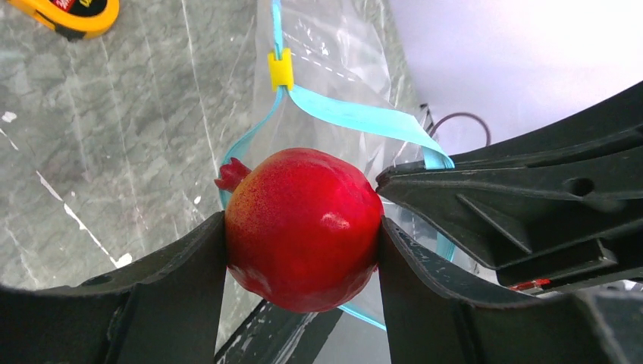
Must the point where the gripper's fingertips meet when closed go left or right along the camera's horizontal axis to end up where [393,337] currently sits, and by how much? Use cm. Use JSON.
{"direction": "right", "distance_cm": 3.1}

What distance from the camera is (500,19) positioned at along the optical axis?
1.765 ft

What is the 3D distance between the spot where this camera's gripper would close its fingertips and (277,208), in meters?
0.032

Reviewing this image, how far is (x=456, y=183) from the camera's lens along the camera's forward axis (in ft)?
0.476

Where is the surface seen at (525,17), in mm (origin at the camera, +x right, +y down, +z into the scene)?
(329, -266, 518)

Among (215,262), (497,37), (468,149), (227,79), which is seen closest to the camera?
(215,262)

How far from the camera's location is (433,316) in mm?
72

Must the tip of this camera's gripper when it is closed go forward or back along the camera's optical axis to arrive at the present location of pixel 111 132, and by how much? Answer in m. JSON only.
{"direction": "forward", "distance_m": 0.106}

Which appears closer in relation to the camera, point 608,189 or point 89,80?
point 608,189

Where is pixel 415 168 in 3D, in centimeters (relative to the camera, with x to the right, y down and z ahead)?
(4.4, -0.7, 15.4)

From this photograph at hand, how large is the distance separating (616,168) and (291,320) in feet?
1.135

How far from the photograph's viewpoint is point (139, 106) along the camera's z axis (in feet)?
0.890

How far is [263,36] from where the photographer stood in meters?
0.375

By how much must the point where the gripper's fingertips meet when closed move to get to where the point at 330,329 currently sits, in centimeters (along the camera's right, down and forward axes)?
(1.9, 17.7, 28.6)

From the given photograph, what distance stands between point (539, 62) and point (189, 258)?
645 millimetres

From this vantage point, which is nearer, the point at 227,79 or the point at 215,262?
the point at 215,262

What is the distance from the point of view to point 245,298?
1.129 ft

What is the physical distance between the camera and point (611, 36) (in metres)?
0.477

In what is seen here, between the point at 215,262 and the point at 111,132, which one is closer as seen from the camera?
the point at 215,262

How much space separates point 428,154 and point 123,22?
0.267m

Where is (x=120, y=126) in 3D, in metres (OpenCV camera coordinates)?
(-0.160, -0.046, 0.260)

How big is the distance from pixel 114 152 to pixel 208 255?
0.202m

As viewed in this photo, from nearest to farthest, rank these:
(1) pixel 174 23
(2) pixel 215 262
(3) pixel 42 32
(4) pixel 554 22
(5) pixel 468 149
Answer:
(2) pixel 215 262
(3) pixel 42 32
(1) pixel 174 23
(4) pixel 554 22
(5) pixel 468 149

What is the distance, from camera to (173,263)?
8.8 centimetres

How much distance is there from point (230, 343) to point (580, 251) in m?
0.307

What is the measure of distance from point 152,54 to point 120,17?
0.110ft

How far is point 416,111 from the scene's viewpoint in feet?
2.209
